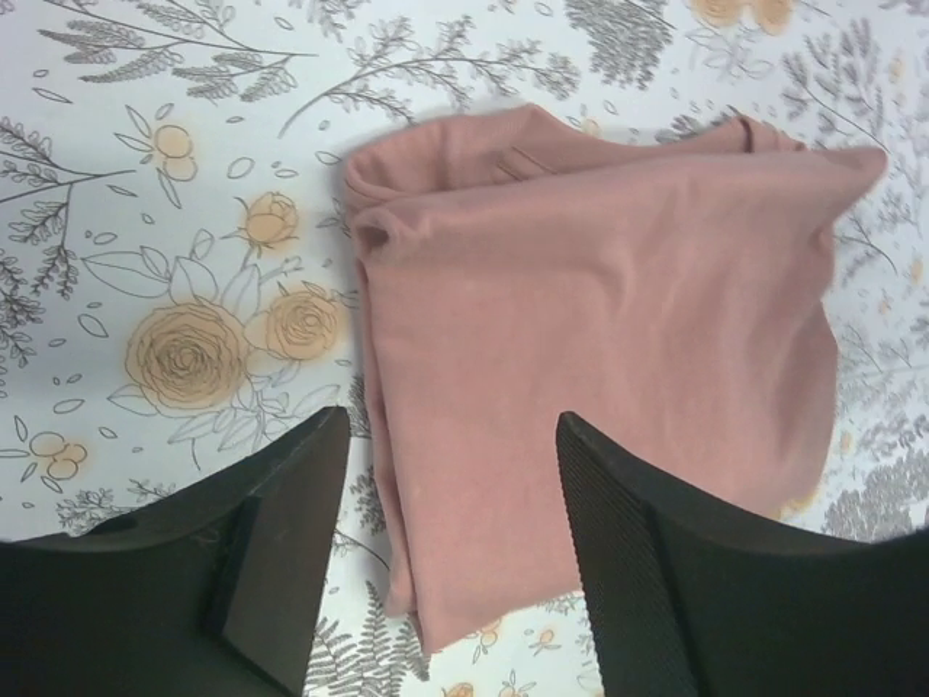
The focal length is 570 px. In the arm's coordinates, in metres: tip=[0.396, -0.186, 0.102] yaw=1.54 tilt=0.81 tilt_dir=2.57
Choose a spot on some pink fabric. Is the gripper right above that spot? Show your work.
Pink fabric: pixel (549, 269)
Spot straight below the gripper: (346, 359)
Error right in the image ≈ 0.076 m
Error up in the image ≈ 0.034 m
Image right, in the arm's axes = (cos(yaw), sin(yaw)) = (cos(1.54), sin(1.54)) = (0.031, 1.000)
Image up, in the arm's axes = (-sin(yaw), cos(yaw)) = (-1.000, 0.031)
Move = error right · image right + error up · image up = 0.076 · (0.031, 1.000) + 0.034 · (-1.000, 0.031) = (-0.032, 0.077) m
Target = tip + move = (0.396, -0.186) + (-0.032, 0.077) = (0.364, -0.109) m
Distance to move = √((-0.032)² + 0.077²) = 0.083 m
Lined up (within 0.02 m)? 0.083 ≥ 0.02, so no
